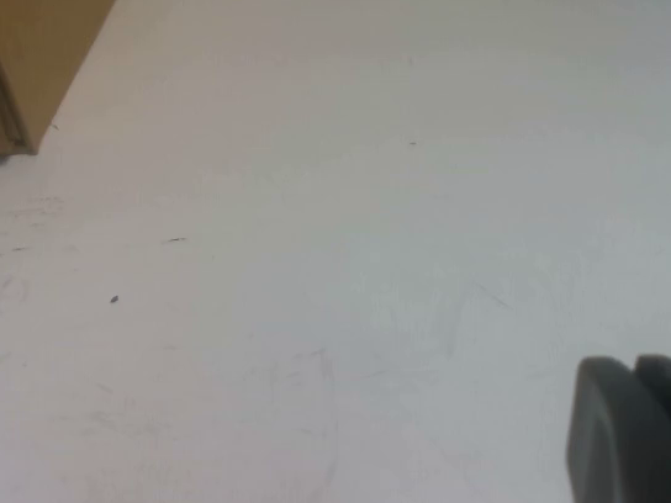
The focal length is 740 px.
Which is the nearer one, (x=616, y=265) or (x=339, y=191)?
(x=616, y=265)

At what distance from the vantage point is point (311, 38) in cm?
53.9

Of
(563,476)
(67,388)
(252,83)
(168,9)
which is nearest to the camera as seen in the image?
(563,476)

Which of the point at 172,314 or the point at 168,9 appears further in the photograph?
the point at 168,9

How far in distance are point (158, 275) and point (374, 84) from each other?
0.206m

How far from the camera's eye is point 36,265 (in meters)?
0.359

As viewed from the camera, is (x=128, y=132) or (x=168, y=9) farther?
(x=168, y=9)

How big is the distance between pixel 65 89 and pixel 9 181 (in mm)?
97

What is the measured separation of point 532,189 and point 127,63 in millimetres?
304

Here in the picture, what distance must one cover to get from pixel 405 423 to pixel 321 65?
301 millimetres

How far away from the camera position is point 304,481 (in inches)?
10.03

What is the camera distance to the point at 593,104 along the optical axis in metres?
0.438

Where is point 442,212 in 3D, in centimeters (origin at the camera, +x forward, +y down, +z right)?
(36.7, -1.9, 5.3)

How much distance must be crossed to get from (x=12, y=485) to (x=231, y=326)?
3.97 inches

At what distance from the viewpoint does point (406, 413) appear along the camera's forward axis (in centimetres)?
27.4

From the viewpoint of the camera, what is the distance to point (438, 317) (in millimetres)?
312

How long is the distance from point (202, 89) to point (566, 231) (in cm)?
25.8

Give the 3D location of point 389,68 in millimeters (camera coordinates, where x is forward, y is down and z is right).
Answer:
(493, -120, 35)

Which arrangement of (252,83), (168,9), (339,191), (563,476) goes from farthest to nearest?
(168,9) → (252,83) → (339,191) → (563,476)

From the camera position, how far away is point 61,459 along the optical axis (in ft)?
0.886

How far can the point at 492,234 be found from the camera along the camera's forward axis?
0.351 meters

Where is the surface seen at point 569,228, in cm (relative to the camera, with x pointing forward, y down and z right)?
(35.0, -1.1, 11.0)

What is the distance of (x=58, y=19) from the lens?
1.579ft
